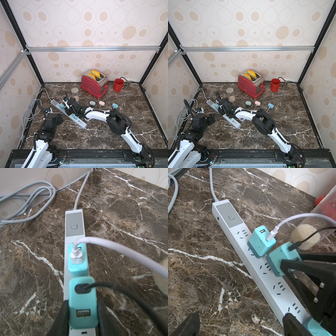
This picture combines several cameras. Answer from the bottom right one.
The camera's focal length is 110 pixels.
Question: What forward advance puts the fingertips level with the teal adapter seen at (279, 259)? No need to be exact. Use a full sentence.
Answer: Measured along the approach axis, the fingertips are short of the teal adapter seen at (279, 259) by 4 in.

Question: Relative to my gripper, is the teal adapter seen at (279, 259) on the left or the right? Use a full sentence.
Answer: Horizontally, the teal adapter seen at (279, 259) is offset from the gripper to the right.

